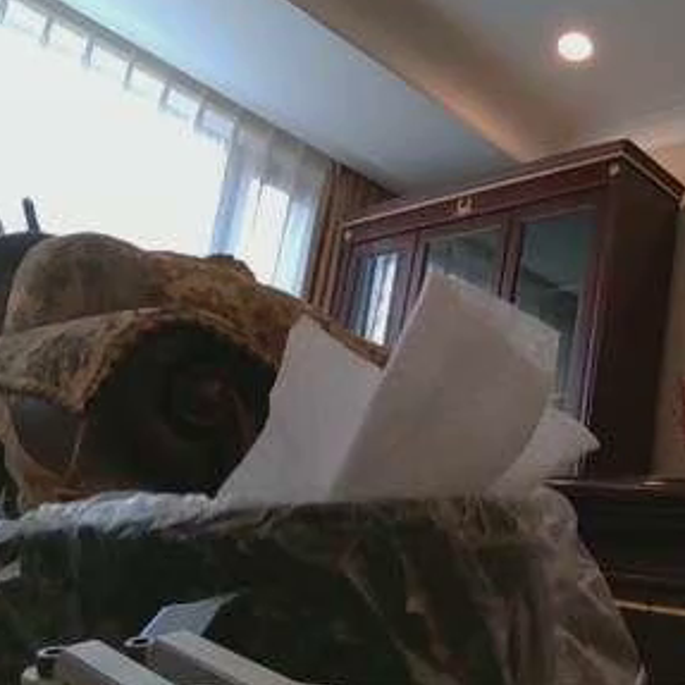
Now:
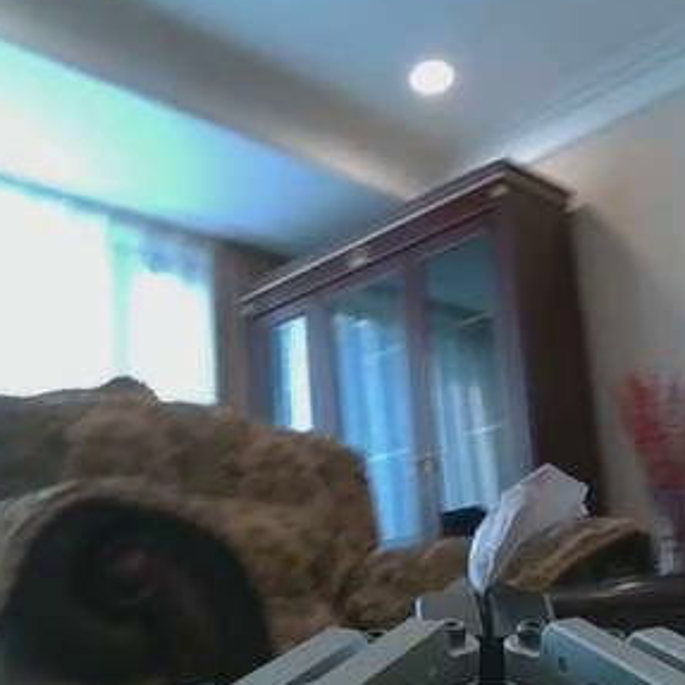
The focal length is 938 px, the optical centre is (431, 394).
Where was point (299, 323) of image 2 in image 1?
[394, 258]
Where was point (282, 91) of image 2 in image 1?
[428, 30]
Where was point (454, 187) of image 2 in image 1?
[573, 157]
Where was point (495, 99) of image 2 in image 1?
[632, 81]
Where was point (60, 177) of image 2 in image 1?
[202, 70]
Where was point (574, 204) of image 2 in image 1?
out of view
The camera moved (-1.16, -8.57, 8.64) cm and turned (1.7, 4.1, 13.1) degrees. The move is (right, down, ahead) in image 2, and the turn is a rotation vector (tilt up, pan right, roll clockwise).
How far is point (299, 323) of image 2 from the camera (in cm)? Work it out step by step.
Same point in image 1: (394, 258)
Lens distortion: small
With the camera's turn undone = (394, 258) rotated by (-1.7, -4.1, -13.1) degrees = (300, 305)
Parallax in y = 305 - 323 = -18 px
Pixels from centre = 305 - 394 = -89 px
Depth = (focal length * move down - pixels from centre * move ahead) / parallax = (938 * (-8.57) - (-89) * 8.64) / (-18) = (-8038.66 - (-768.96)) / (-18) = -7269.7 / (-18) = 403.9 cm
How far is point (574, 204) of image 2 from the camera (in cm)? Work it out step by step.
Same point in image 1: out of view, so can't triangulate
Depth ~ 359.8 cm
